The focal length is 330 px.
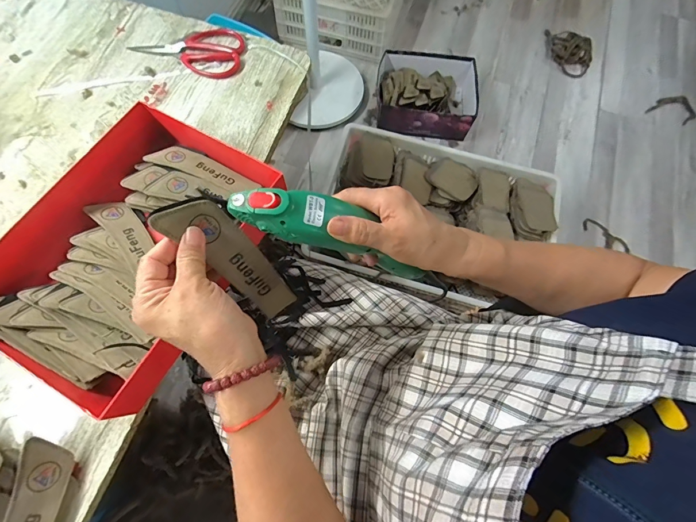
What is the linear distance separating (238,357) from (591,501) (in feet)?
0.701

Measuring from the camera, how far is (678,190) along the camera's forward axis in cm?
112.7

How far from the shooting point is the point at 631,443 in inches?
7.05

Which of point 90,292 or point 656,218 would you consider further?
point 656,218

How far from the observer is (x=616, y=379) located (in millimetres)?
201

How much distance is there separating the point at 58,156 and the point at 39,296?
0.799ft

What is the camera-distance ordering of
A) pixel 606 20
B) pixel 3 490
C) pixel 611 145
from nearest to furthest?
pixel 3 490
pixel 611 145
pixel 606 20

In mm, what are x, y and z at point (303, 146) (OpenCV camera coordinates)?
(-159, -405, 1178)

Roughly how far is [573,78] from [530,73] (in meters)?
0.169

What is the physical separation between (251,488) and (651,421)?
25.0 centimetres

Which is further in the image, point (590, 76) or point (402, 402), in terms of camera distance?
point (590, 76)

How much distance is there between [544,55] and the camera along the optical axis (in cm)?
132.1

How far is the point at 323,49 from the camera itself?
126.7 centimetres

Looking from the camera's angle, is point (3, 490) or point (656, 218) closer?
point (3, 490)

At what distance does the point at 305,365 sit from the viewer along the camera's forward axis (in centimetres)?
44.0

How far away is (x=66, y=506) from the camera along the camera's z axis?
1.140ft

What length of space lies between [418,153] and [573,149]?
624mm

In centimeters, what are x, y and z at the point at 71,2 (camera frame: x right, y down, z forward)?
(-51.2, -47.9, 61.6)

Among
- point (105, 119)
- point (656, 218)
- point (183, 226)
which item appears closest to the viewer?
point (183, 226)

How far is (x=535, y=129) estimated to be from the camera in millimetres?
1193

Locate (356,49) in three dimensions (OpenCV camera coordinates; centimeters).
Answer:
(3.3, -82.4, 129.6)

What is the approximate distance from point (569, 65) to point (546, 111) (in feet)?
0.889

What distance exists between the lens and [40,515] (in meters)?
0.330
